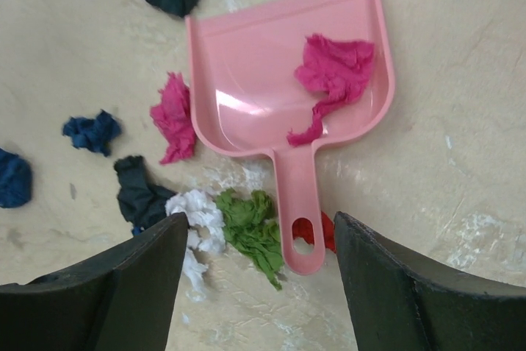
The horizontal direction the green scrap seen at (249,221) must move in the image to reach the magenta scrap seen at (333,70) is right.
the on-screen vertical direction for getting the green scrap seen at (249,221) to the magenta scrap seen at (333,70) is up
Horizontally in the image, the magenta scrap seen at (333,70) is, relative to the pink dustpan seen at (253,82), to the right.
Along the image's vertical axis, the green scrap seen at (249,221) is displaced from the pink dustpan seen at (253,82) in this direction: down.
